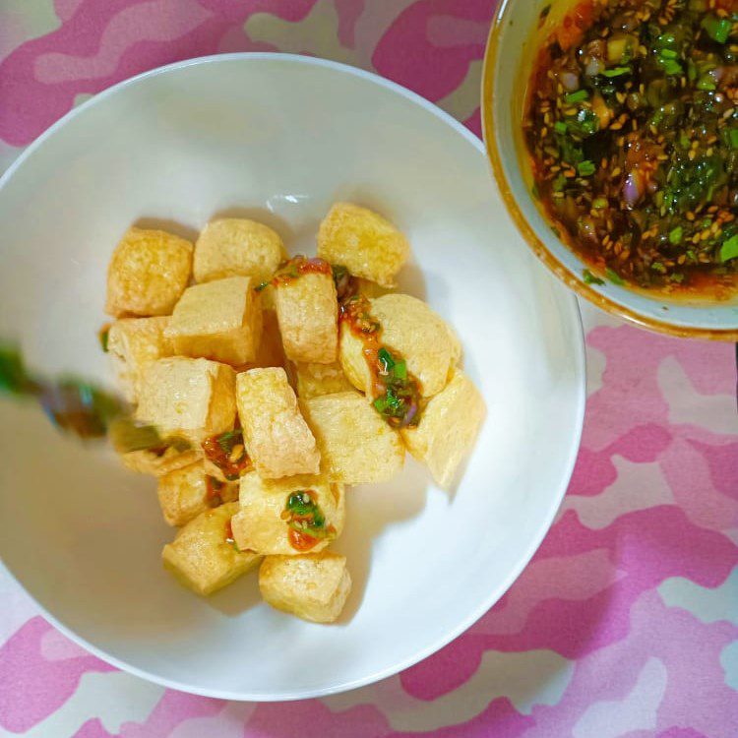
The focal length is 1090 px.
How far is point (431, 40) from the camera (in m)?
0.369
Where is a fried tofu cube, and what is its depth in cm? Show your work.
Position in the image: (447, 428)
Edge pixels: (430, 471), (468, 378)
Apparent size = sqrt((468 - 430)**2 + (471 - 378)**2) = 100 px
Physical size ~ 3.3 cm
Depth = focal length * physical size / apparent size = 1090 * 3.3 / 100 = 36.0 cm
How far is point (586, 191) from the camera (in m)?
0.306
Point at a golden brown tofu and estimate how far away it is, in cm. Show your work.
Position in the image: (406, 341)
Edge pixels: (340, 339), (460, 346)
Apparent size = sqrt((460 - 340)**2 + (346 - 339)**2) = 120 px
Physical size ~ 3.9 cm
Depth = focal length * physical size / apparent size = 1090 * 3.9 / 120 = 35.4 cm
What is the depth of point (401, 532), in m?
0.368
